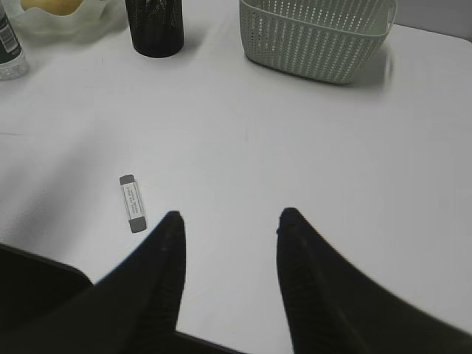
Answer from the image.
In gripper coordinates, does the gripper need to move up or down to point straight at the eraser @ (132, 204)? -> Down
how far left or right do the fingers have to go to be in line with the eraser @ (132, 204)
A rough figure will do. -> 10 cm left
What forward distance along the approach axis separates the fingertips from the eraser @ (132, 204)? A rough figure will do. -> Approximately 22 cm
